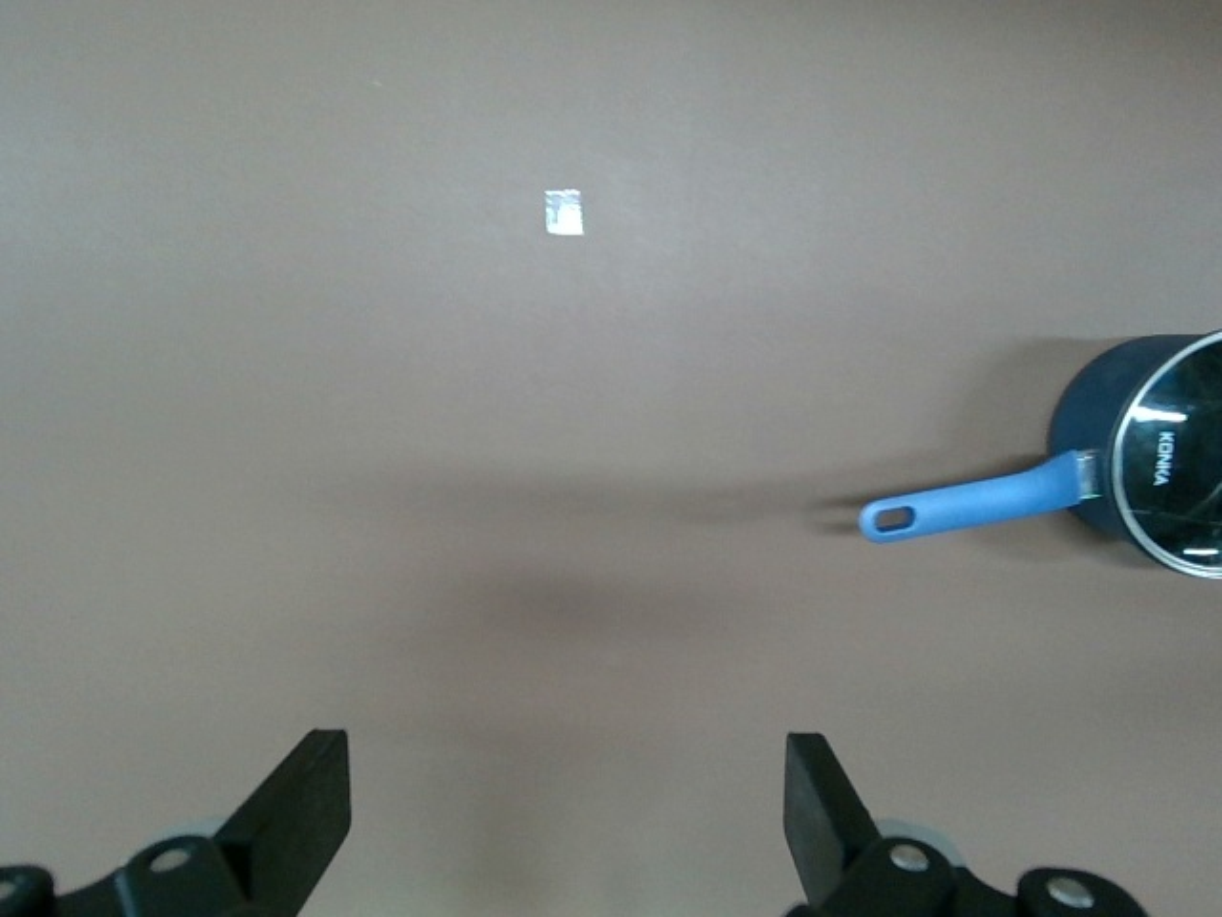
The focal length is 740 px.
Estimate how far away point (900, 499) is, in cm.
48.0
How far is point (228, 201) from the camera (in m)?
0.54
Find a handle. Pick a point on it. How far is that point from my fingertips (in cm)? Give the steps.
Where the fingertips would meet: at (570, 746), depth ≈ 16.4 cm
Handle: at (974, 505), depth ≈ 47.9 cm
Forward = object depth − fingertip depth = 47.9 − 16.4 = 31.5 cm
Right of the fingertips ≈ 24.3 cm
Down from the fingertips ≈ -3.7 cm
Straight-line distance = √(forward² + right² + down²) = √(31.5² + 24.3² + (-3.7)²) = 40.0 cm
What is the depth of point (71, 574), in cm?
59.0
